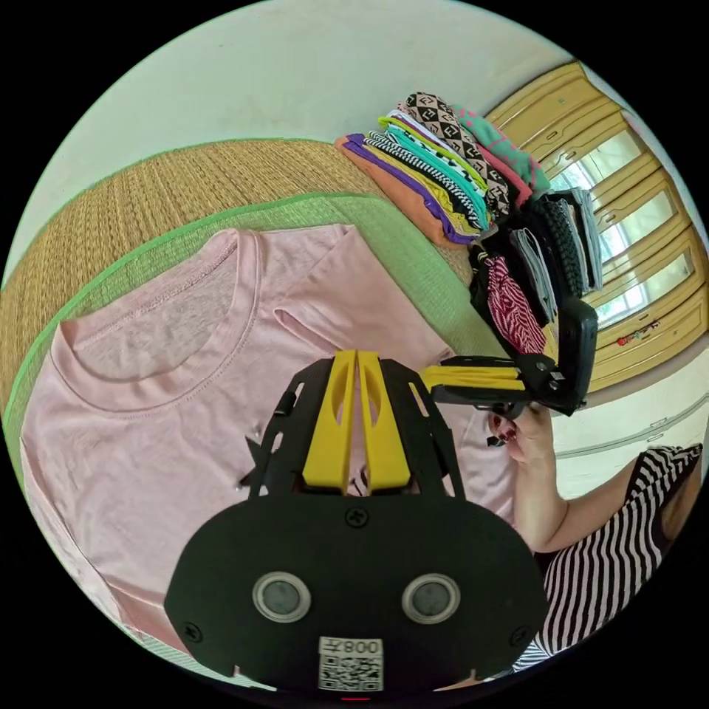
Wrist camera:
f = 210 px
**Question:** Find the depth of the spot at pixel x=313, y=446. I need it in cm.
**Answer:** Maybe 7.1 centimetres.

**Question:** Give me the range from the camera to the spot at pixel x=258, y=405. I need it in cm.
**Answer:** Approximately 14.8 centimetres.

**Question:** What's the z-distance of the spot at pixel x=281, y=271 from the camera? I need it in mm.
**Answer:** About 189 millimetres from the camera.

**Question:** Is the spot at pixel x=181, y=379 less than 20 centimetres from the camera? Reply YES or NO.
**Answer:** YES

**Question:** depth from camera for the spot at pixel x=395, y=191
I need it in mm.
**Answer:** Depth: 345 millimetres.

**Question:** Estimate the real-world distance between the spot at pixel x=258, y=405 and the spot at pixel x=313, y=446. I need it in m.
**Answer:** Roughly 0.098 metres.

